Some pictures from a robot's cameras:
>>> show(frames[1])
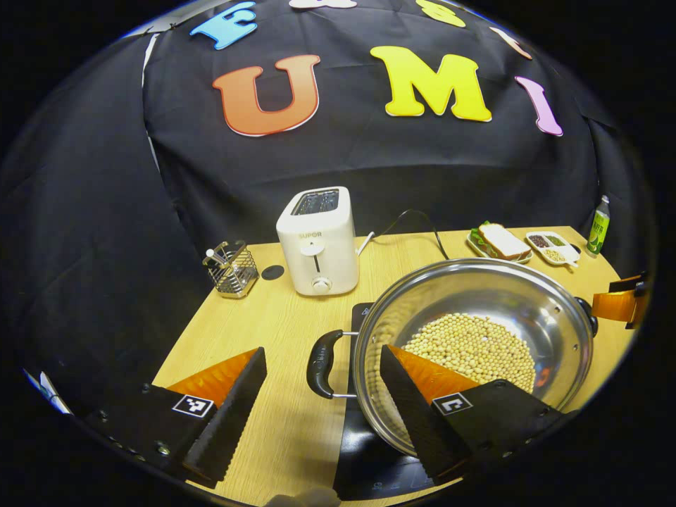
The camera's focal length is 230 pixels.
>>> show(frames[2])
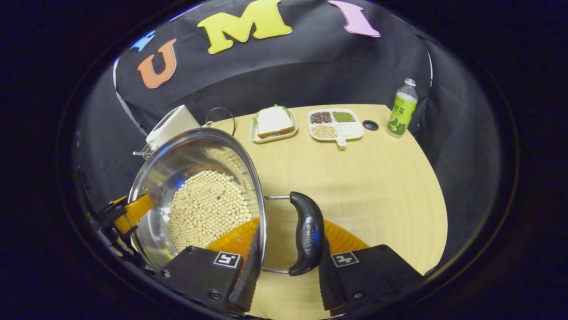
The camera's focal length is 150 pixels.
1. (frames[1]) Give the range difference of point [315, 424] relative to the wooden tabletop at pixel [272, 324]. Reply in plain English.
-15.1 cm.
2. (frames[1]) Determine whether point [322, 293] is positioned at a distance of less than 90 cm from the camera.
yep
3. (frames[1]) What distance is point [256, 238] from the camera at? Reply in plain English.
The camera is 64.1 cm from point [256, 238].
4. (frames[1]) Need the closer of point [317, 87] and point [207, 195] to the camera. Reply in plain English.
Closer: point [317, 87]
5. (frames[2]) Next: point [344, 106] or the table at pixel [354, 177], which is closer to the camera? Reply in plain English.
The table at pixel [354, 177], by the look of it.
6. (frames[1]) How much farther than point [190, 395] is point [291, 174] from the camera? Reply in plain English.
Roughly 47.1 cm.
